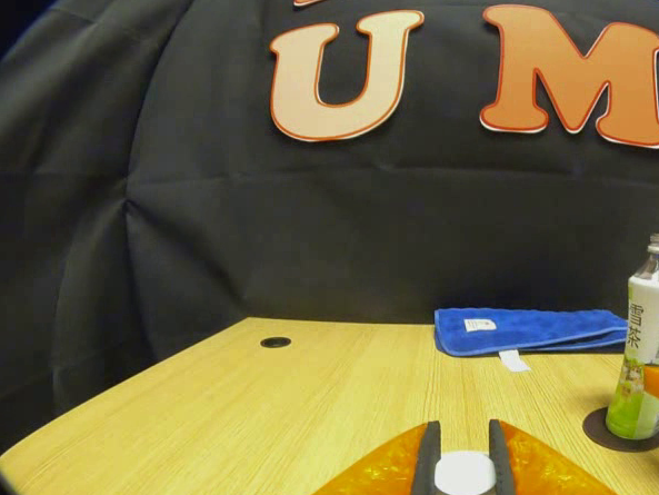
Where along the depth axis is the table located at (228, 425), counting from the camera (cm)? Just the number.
32.0
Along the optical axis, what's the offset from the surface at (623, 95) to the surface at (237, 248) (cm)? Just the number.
32.7
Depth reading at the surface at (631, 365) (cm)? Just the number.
18.8
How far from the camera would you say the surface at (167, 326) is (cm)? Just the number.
78.0
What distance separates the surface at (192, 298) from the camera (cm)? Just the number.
77.4
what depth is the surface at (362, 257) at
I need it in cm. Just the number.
64.9
